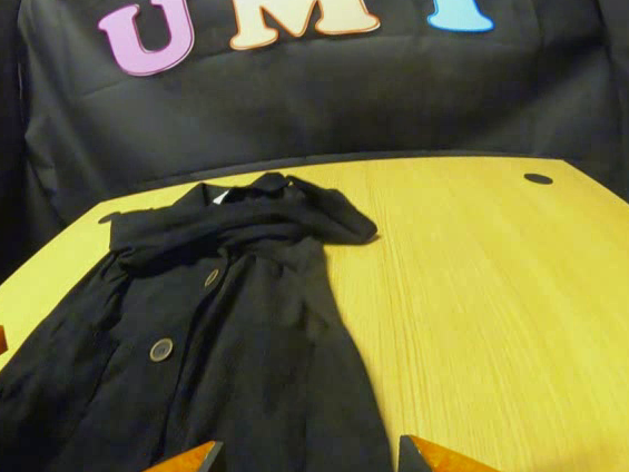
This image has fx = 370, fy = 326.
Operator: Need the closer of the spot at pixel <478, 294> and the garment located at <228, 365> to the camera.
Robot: the garment located at <228, 365>
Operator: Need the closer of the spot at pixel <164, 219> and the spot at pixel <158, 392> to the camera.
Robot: the spot at pixel <158, 392>
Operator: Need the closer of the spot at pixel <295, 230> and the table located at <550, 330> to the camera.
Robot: the table located at <550, 330>
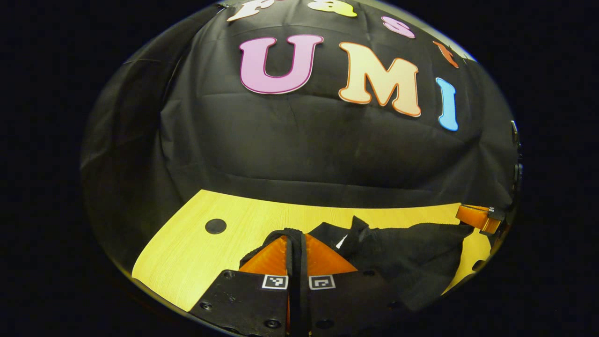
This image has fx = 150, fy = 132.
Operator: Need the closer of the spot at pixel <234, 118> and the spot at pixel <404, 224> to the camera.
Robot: the spot at pixel <404, 224>
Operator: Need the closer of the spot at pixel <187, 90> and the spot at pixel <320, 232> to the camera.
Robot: the spot at pixel <320, 232>
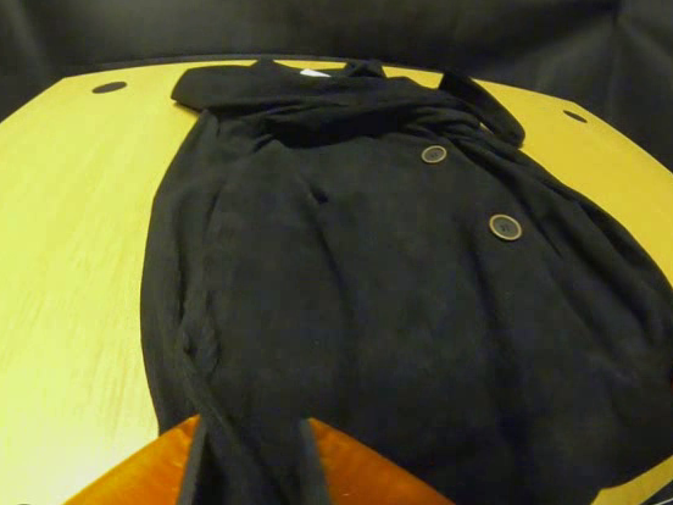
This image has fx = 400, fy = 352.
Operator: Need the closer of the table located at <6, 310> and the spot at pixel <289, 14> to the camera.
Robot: the table located at <6, 310>
